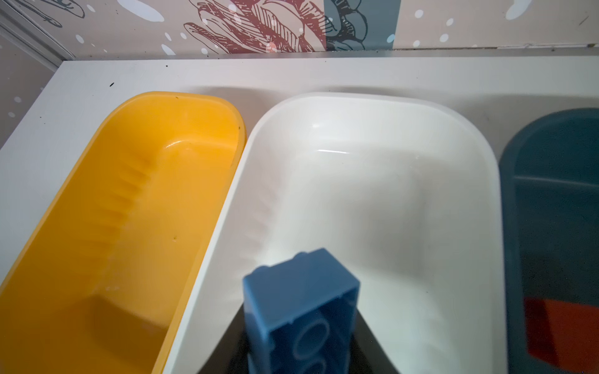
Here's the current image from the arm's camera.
how much to move the arm left or right and up or down so it lines up with the white tub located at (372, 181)
Answer in millimetres. A rough figure will do. Number only. Positive means left and down.
[-71, -2]

find the forward offset of the white tub from the fingertips along the tool axis
Answer in millimetres. A rough figure will do. Number only.
113

